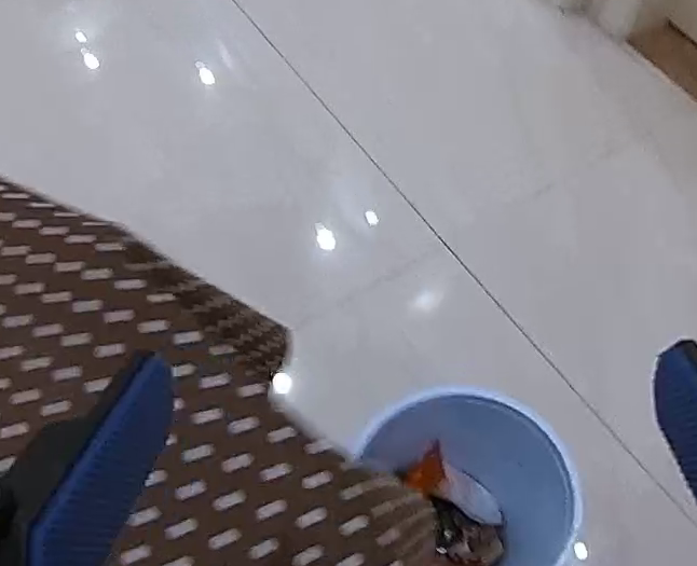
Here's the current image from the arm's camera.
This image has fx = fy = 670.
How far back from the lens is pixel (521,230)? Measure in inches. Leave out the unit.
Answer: 47.1
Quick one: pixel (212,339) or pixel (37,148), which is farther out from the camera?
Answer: pixel (37,148)
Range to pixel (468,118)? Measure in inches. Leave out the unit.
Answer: 52.9
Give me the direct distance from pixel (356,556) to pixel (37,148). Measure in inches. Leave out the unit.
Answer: 47.6
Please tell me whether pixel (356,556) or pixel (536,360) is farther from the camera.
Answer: pixel (536,360)
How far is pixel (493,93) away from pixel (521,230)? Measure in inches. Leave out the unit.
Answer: 14.9
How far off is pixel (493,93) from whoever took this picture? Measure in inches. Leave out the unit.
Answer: 55.0
